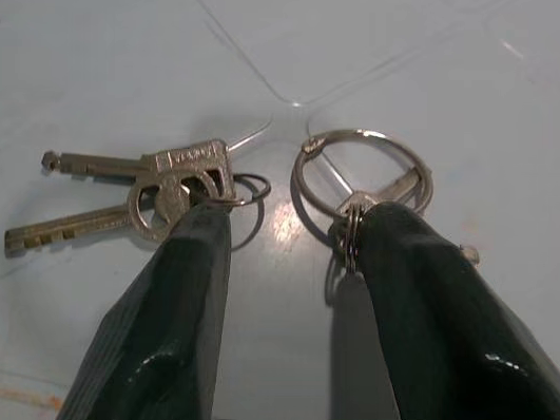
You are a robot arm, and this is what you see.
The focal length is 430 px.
The camera depth at the point at (x=322, y=365) is ten centimetres.
The camera depth at the point at (x=274, y=89) is fifteen centimetres.
The camera depth at the point at (x=439, y=305) is seven centimetres.
The camera depth at the point at (x=130, y=142) is thirteen centimetres.
The camera depth at the point at (x=248, y=269) is eleven centimetres.
